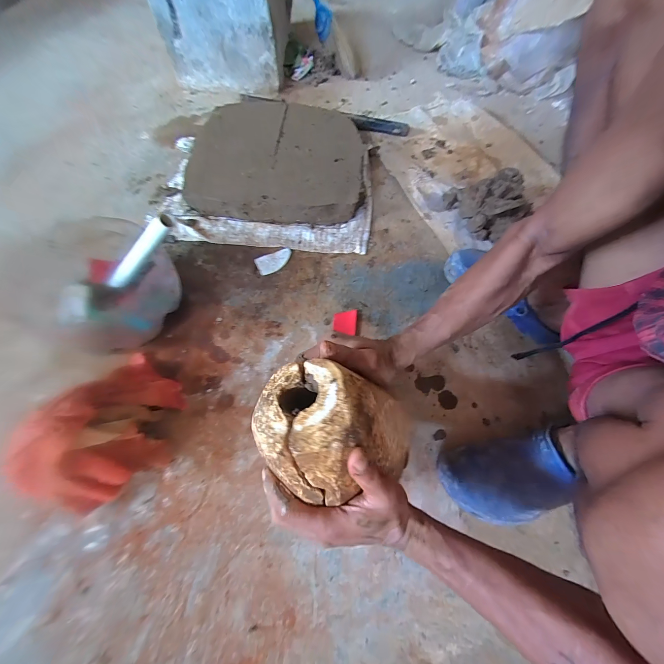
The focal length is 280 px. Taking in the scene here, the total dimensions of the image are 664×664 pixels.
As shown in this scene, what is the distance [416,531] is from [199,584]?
314 mm

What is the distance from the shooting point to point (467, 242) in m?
0.669

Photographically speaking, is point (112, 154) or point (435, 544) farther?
point (112, 154)

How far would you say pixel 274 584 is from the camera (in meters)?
0.379

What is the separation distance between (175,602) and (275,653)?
143 mm

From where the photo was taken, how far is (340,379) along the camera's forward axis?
259 millimetres

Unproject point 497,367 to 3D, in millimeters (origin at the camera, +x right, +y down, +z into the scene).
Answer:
(307, 66, 526)

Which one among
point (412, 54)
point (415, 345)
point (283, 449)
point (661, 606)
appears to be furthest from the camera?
point (412, 54)

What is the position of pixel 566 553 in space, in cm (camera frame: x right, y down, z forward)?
(33.0, 31.1, 39.8)

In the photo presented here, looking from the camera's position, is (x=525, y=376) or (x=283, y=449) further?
(x=525, y=376)

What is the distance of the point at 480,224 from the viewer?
0.652m

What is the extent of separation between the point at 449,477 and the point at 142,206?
2.881 ft

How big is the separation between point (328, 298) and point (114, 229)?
42.6 cm

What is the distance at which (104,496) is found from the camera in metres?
0.368

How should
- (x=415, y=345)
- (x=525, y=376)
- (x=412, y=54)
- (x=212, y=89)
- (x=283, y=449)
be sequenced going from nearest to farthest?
(x=283, y=449)
(x=415, y=345)
(x=525, y=376)
(x=212, y=89)
(x=412, y=54)

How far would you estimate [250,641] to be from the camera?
35.3 centimetres

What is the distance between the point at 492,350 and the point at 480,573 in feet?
1.247

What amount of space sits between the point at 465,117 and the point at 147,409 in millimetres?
1185

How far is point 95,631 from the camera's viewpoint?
1.156 ft

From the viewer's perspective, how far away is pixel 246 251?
65.0cm

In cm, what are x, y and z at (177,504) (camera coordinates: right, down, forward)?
(-22.9, 25.6, 41.9)

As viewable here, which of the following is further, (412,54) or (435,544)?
(412,54)

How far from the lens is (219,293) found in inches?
23.34
